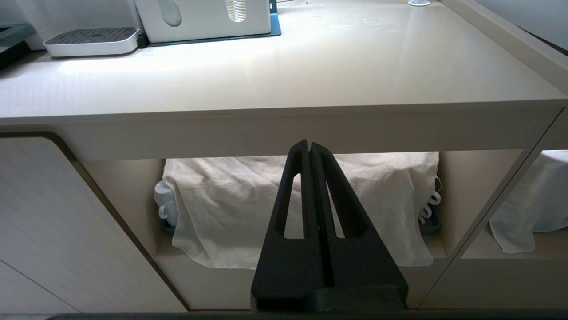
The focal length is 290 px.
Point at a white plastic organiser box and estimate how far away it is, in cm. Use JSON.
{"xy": [178, 20], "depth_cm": 62.3}
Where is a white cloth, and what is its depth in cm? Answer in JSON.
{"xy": [225, 187], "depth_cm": 77.8}
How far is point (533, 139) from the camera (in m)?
0.482
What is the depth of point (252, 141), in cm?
48.4
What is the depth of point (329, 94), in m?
0.460
